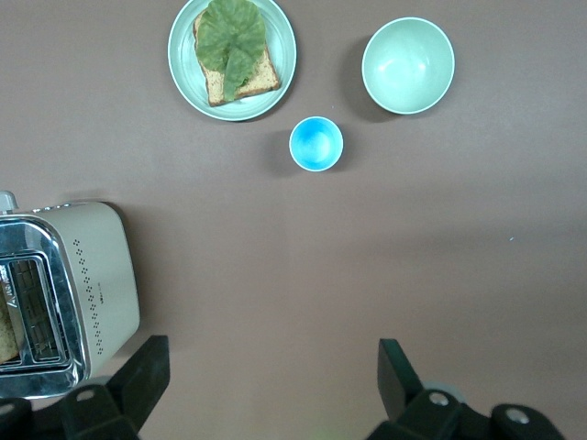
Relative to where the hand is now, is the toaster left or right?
left

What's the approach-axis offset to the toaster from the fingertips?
283 millimetres

